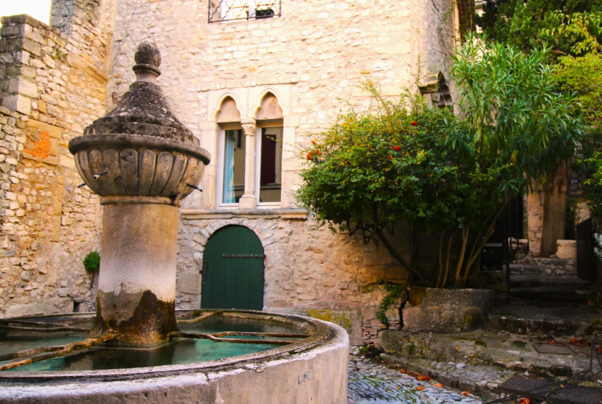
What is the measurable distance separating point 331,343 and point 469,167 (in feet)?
13.5

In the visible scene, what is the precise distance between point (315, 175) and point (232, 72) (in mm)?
3229

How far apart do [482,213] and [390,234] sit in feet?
5.24

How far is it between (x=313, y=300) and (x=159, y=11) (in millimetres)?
6084

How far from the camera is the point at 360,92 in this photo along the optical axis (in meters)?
8.25

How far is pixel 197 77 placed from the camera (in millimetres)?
9296

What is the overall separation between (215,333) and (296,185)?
4778mm

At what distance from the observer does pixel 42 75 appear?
8616 millimetres

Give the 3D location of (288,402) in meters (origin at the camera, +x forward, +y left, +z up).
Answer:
(2.83, 0.07, -1.12)

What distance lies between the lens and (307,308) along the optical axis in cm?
812

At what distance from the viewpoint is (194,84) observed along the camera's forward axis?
9.30 m

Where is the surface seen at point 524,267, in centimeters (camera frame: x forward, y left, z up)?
(1115, -509, -150)

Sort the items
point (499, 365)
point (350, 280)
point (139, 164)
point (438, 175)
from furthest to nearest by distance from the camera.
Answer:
point (350, 280)
point (438, 175)
point (499, 365)
point (139, 164)

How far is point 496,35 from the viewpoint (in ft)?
35.0

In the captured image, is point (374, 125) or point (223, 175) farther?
point (223, 175)

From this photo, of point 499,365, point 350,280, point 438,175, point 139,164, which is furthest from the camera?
point 350,280

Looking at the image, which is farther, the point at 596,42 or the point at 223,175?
the point at 223,175

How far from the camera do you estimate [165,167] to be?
3.50 meters

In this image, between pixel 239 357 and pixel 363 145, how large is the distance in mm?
4271

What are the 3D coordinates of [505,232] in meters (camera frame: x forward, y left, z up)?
(8.04, -3.34, -0.51)

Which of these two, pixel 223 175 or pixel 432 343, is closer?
pixel 432 343

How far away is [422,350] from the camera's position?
633 centimetres

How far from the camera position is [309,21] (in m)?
8.78
